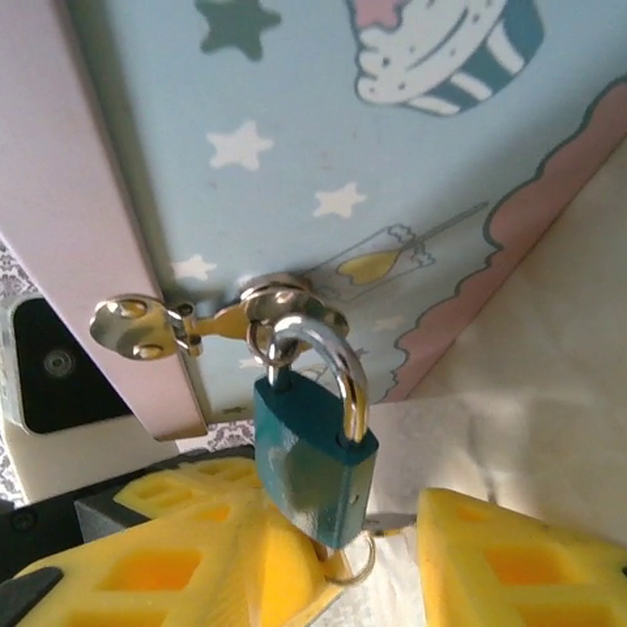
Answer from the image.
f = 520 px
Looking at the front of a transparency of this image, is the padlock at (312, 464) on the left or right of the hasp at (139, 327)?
Right
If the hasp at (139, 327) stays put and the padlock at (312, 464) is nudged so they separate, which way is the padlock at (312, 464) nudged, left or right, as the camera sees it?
Right
